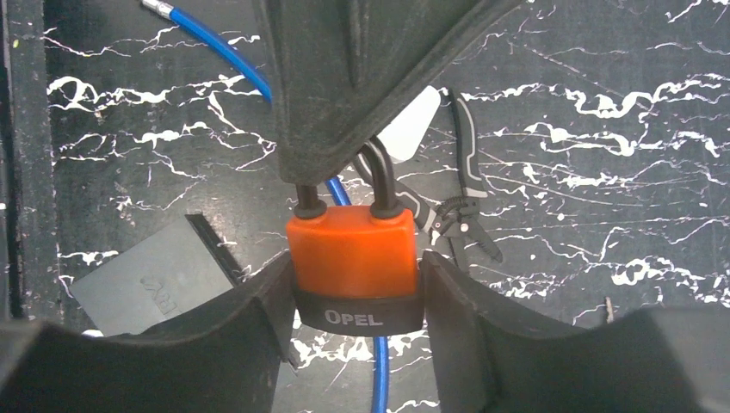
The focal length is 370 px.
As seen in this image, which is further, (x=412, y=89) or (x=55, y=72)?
(x=55, y=72)

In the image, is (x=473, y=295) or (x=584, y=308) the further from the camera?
(x=584, y=308)

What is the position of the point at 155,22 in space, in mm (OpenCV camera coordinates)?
(-175, -156, 307)

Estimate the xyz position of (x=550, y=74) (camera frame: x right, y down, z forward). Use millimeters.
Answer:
(180, -132, 360)

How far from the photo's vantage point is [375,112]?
9.5 cm

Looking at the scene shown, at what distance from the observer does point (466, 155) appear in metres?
0.337

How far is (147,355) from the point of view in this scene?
0.046m

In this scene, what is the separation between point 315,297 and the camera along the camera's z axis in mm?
127

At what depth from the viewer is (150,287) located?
28.4cm

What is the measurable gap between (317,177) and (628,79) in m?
0.404

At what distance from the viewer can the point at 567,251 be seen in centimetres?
36.3

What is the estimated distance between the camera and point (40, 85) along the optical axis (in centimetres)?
29.5

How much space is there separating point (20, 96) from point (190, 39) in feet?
0.458

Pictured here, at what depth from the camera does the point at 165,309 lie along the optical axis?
285 millimetres

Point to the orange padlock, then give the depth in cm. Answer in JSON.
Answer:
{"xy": [354, 249], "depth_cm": 11.6}

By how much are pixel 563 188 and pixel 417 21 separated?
1.095 feet

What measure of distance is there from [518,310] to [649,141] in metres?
0.399
